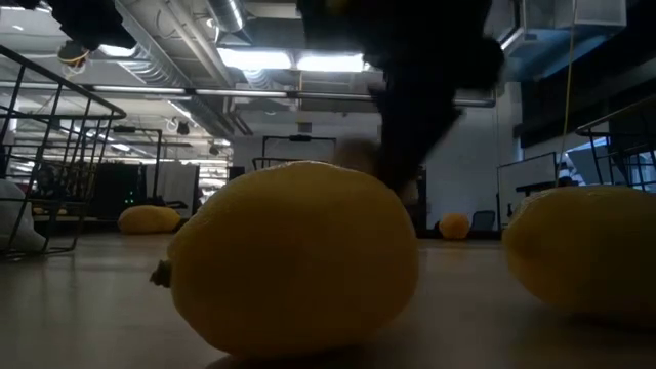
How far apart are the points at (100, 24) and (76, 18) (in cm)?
2.6
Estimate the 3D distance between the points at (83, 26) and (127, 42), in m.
0.048
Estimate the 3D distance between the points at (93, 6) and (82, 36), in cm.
8.1
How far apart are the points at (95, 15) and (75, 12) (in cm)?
8.3
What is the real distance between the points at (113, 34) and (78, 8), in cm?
5.1
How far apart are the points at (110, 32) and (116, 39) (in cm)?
1.0
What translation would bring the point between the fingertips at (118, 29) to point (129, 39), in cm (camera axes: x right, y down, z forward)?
-0.2, 0.0, 2.2
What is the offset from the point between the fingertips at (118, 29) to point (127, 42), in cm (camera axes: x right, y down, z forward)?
-0.4, 0.3, 2.1
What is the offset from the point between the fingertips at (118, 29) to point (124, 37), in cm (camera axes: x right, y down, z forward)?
-0.7, -0.2, 2.1
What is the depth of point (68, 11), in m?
0.335
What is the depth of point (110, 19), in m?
0.329
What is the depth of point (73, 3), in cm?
27.3
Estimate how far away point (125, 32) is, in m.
0.327
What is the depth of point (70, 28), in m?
0.328
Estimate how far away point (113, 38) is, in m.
0.325
